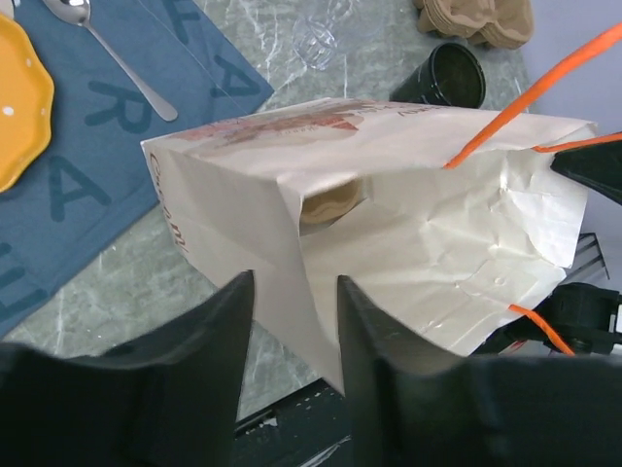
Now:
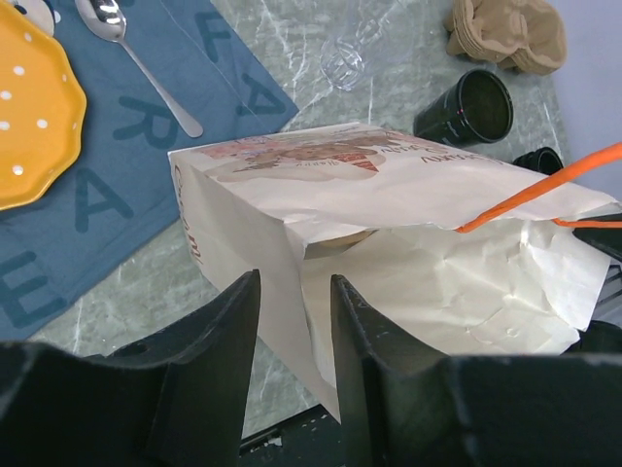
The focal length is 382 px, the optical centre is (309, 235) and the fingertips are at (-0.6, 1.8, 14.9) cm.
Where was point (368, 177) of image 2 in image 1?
[350, 135]
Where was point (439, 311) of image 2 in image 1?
[427, 271]
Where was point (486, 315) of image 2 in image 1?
[473, 269]
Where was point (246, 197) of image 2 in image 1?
[232, 167]
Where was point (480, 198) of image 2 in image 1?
[461, 137]
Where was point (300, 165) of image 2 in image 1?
[281, 134]
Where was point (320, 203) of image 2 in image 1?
[308, 162]
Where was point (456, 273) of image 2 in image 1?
[440, 233]
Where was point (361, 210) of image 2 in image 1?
[349, 162]
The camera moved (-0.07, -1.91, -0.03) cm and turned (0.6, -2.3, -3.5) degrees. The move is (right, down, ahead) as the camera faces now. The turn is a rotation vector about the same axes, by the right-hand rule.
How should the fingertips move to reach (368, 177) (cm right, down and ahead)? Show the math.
Same point in image 1: (350, 135)
Lens distortion: small
With the camera's turn undone = (350, 135) rotated by (-0.6, 2.3, 3.5) degrees = (371, 142)
Disparity in y = 142 - 177 = -35 px
Pixels from centre = 142 - 235 = -93 px
Depth = (focal length · move down - pixels from centre · move ahead) / disparity = (382 · (-1.91) - (-93) · (-0.03)) / (-35) = (-729.62 - 2.79) / (-35) = -732.41 / (-35) = 20.9 cm
Right of the camera = (x - centre x) · depth / focal length = (368 - 309) · 20.9 / 382 = 3.2 cm
Down from the camera = (y - centre y) · depth / focal length = (177 - 235) · 20.9 / 382 = -3.2 cm
Offset = (right, down, depth) - fingertips = (3.2, -3.2, 20.9) - (-0.6, 1.8, 14.9) = (3.8, -5.0, 6.0) cm
If I closed now, would that point be between the fingertips? no
